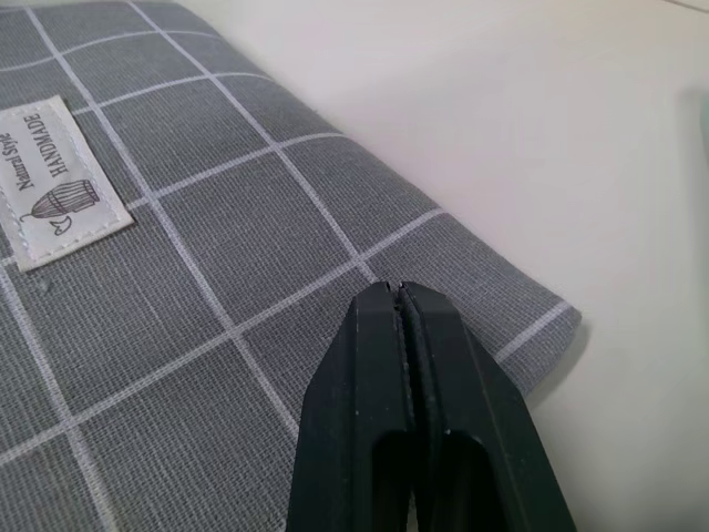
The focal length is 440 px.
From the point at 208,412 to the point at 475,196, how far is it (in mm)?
96

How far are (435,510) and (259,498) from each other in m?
0.035

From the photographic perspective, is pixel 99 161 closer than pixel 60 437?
No

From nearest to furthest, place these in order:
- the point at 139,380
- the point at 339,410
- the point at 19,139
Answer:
the point at 339,410 → the point at 139,380 → the point at 19,139

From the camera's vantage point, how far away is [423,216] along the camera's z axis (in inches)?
4.65

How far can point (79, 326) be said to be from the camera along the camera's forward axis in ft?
0.312

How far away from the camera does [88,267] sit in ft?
0.334

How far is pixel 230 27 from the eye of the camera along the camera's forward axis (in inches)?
7.61

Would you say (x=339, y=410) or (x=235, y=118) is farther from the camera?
(x=235, y=118)

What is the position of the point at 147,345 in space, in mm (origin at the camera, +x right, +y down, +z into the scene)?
(-43, 17, 93)

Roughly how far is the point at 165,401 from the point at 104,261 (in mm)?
39

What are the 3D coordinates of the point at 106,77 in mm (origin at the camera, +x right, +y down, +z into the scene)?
(-77, -60, 137)

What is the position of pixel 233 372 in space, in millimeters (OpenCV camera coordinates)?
(-24, 23, 91)

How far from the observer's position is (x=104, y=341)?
93 mm

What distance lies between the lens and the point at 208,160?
0.119 meters

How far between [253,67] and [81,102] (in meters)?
0.058

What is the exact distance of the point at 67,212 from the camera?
0.355 ft

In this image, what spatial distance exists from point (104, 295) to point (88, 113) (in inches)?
2.42

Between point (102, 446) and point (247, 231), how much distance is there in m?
0.055

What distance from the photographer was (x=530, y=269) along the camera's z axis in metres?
0.119

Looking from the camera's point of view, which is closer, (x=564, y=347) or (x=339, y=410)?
(x=339, y=410)

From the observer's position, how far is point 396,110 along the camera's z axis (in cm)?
15.5

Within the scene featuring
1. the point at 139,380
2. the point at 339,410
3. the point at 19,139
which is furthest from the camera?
the point at 19,139
